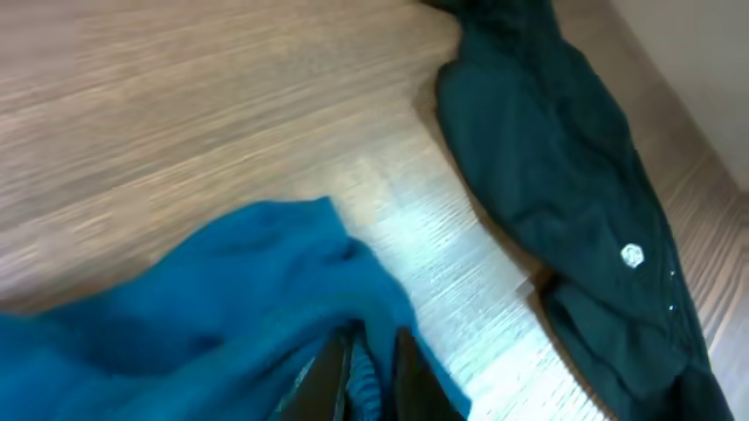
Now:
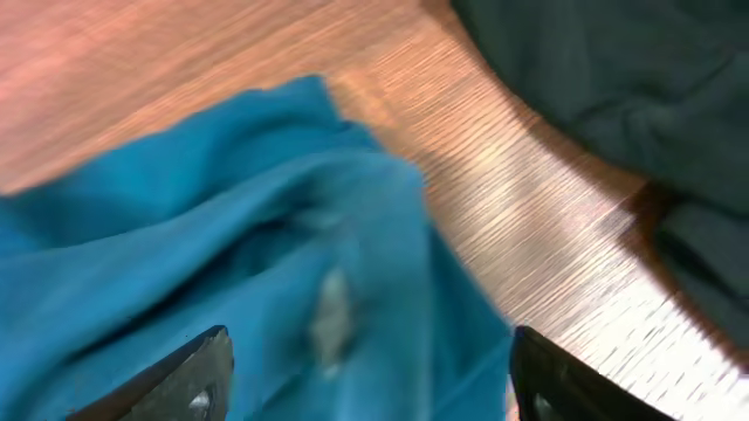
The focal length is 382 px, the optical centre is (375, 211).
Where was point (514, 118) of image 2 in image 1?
[471, 210]
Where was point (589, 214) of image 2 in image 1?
[510, 283]
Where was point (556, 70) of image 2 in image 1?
[502, 185]
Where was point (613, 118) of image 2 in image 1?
[532, 223]
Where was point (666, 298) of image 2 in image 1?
[548, 341]
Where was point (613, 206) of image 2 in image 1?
[524, 279]
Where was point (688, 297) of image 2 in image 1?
[561, 342]
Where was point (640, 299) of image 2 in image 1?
[535, 341]
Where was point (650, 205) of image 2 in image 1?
[544, 279]
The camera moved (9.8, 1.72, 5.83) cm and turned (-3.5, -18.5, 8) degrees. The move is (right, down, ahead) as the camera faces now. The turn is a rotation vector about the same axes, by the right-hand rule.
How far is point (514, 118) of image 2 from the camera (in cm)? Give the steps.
Match in image 1: (471, 210)
Lens distortion: small
With the camera's turn undone = (471, 210) rotated by (3.5, 18.5, -8) degrees = (616, 160)
Parallax in x = 616 - 514 = 102 px
Pixels from centre = 616 - 375 = 241 px
Depth = (focal length * move right - pixels from centre * move ahead) / parallax = (382 * 9.8 - 241 * 5.83) / 102 = (3743.6 - 1405.03) / 102 = 2338.57 / 102 = 22.9 cm
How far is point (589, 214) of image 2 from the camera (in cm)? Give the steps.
Match in image 1: (510, 283)
Lens distortion: small
With the camera's turn undone = (510, 283) rotated by (3.5, 18.5, -8) degrees = (680, 238)
Parallax in x = 680 - 589 = 91 px
Pixels from centre = 680 - 375 = 305 px
Depth = (focal length * move right - pixels from centre * move ahead) / parallax = (382 * 9.8 - 305 * 5.83) / 91 = (3743.6 - 1778.15) / 91 = 1965.45 / 91 = 21.6 cm
